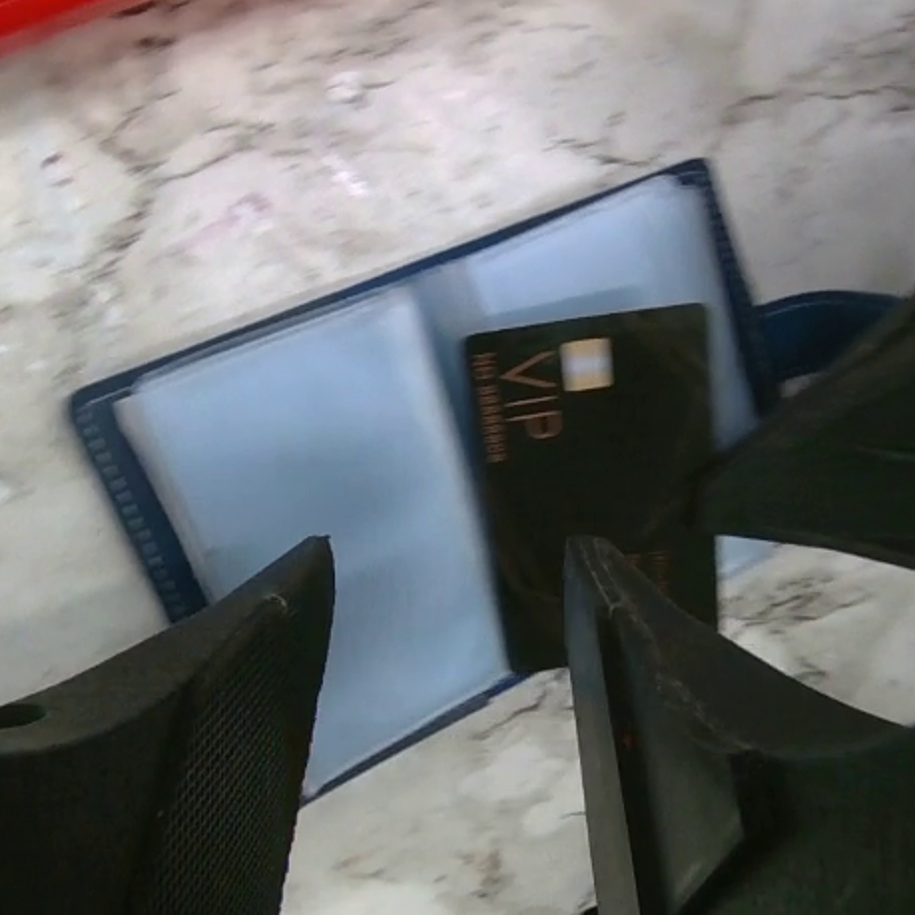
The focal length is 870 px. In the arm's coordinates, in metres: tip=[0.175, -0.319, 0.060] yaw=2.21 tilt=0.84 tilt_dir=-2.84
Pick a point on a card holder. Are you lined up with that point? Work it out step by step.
Card holder: at (315, 437)
Spot straight below the gripper: (380, 509)
Offset right in the image ≈ -0.014 m
Offset up in the image ≈ 0.017 m
Image right, in the arm's axes = (cos(yaw), sin(yaw)) = (cos(2.21), sin(2.21)) = (-0.597, 0.803)
Image up, in the arm's axes = (-sin(yaw), cos(yaw)) = (-0.803, -0.597)
Move = offset right * image right + offset up * image up = -0.014 * (-0.597, 0.803) + 0.017 * (-0.803, -0.597) = (-0.005, -0.021) m
New position = tip + move = (0.175, -0.319) + (-0.005, -0.021) = (0.170, -0.340) m
Distance to move = sqrt((-0.005)^2 + (-0.021)^2) = 0.022 m
Lined up (within 0.02 m)? 0.022 >= 0.02, so no
